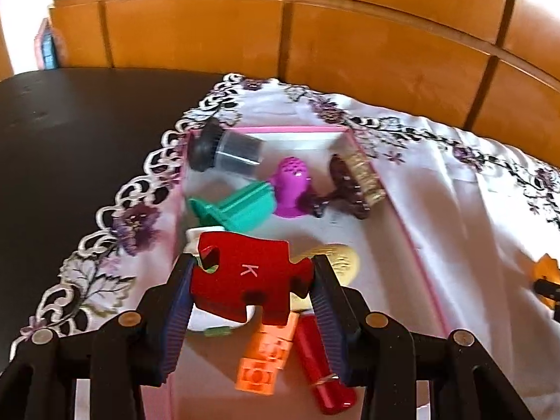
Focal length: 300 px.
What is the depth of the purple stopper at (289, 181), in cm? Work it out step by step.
True span ≈ 5.7 cm
Endpoints: (286, 157), (295, 217)
Span in pixels = √((295 - 286)² + (217 - 157)²) = 61 px
Depth = focal length · true span / span in pixels = 300 · 5.7 / 61 = 28.0 cm
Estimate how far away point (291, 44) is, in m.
0.488
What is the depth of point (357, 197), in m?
0.240
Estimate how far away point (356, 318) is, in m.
0.077
